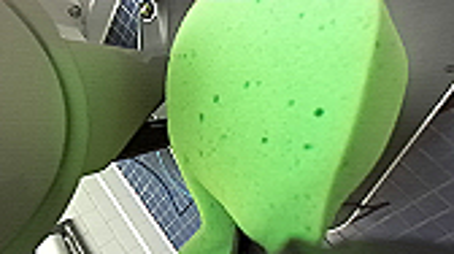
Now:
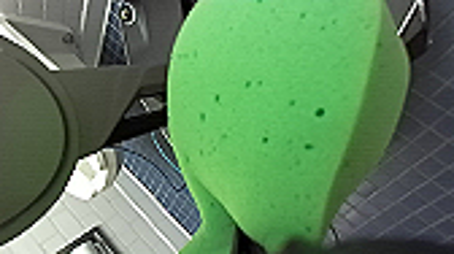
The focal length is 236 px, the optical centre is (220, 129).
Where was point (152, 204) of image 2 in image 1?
[136, 204]
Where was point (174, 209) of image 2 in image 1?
[157, 213]
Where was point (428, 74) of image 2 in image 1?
out of view
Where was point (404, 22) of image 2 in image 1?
out of view
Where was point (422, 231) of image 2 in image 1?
out of view
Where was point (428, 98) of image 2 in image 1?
out of view
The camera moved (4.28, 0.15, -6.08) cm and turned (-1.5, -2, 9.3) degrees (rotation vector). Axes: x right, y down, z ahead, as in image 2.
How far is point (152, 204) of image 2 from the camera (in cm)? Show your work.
Match in image 1: (136, 204)
Lens distortion: small
Without the rotation = (136, 204) rotated by (1.5, 2, -9.3) degrees = (158, 208)
Disparity in x = 158 − 152 = 6 px, too small to triangulate
Depth ≈ 118.6 cm
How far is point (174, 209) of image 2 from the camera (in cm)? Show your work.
Match in image 1: (157, 213)
Lens distortion: small
Without the rotation = (157, 213) rotated by (1.5, 2, -9.3) degrees = (180, 214)
Disparity in x = 180 − 174 = 6 px, too small to triangulate
Depth ≈ 119.4 cm
